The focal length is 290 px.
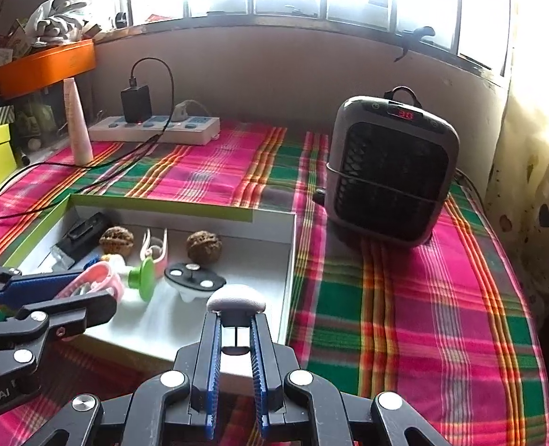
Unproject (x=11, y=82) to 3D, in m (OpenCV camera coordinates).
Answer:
(-0.513, -0.312, 0.351)

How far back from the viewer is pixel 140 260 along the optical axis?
232 millimetres

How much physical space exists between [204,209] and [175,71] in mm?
448

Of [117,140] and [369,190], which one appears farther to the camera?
[117,140]

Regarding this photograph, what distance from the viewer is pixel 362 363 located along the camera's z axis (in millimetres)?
177

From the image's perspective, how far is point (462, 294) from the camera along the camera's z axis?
0.234 m

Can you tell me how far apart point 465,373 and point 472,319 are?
0.198ft

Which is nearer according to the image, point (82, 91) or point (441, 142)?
point (441, 142)

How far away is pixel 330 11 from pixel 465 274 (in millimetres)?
503

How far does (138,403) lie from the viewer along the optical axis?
5.8cm

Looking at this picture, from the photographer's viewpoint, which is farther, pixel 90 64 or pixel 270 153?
pixel 90 64

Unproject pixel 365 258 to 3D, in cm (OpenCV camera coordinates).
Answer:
(8.4, 3.1, 25.8)

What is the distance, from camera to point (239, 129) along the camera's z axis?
0.506 meters

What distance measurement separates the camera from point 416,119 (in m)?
0.211

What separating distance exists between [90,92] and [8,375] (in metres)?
0.703

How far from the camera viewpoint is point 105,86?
55.4cm

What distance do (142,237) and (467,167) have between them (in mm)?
637

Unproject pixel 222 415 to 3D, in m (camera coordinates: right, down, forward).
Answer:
(-0.027, 0.113, 0.142)

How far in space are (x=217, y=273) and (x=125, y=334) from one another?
0.089 m

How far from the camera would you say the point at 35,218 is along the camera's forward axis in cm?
27.3

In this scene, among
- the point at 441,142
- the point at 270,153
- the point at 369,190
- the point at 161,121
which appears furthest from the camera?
the point at 161,121

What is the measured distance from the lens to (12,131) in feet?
1.378

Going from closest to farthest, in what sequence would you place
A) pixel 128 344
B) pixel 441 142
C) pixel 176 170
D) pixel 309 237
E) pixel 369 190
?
pixel 128 344 < pixel 441 142 < pixel 369 190 < pixel 309 237 < pixel 176 170
